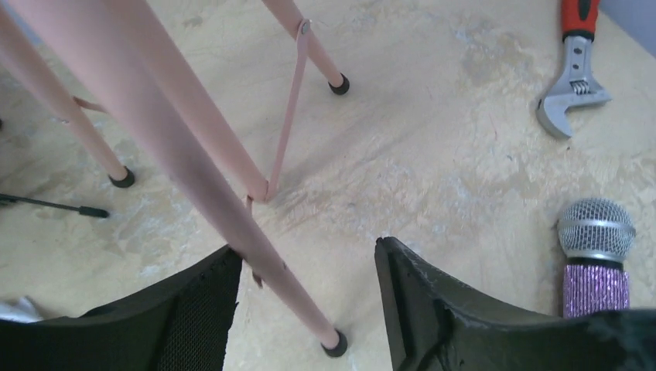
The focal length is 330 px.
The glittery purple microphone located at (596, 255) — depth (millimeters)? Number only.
254
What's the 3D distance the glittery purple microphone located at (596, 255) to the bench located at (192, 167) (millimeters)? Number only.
296
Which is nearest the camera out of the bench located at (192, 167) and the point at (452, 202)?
bench located at (192, 167)
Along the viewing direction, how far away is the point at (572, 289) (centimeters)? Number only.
25.9
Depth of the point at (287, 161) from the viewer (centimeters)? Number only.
32.7
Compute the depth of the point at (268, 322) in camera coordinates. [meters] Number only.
0.282
